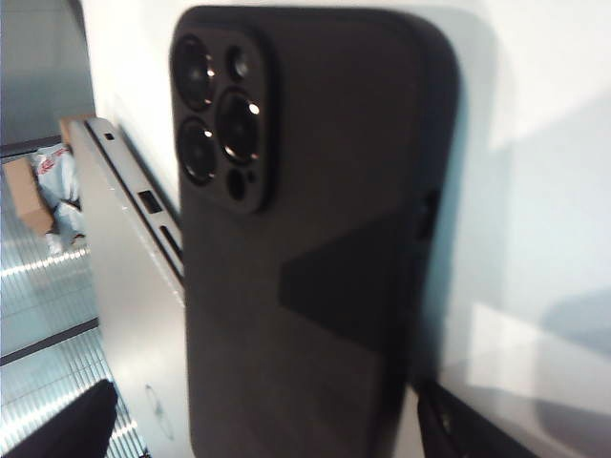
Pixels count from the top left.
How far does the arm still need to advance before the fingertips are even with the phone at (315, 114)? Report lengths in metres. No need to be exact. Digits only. 0.02
